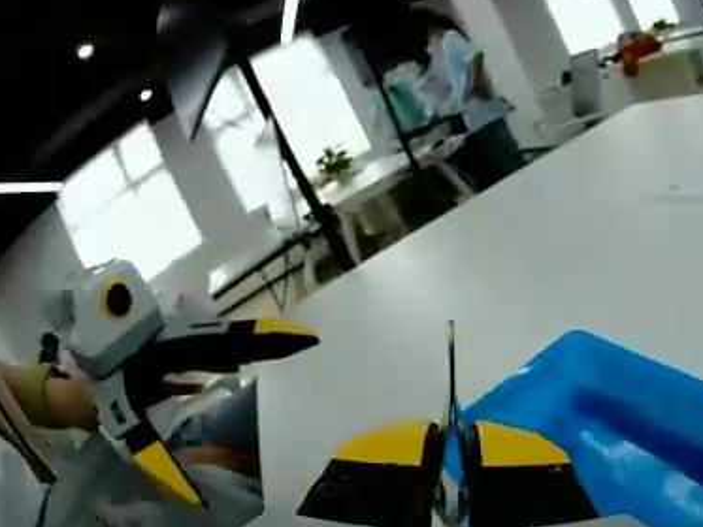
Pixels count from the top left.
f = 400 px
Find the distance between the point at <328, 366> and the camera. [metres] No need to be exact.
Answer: approximately 0.5 m
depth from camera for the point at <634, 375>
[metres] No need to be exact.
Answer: approximately 0.2 m
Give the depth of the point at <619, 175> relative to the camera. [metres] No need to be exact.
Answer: approximately 0.5 m
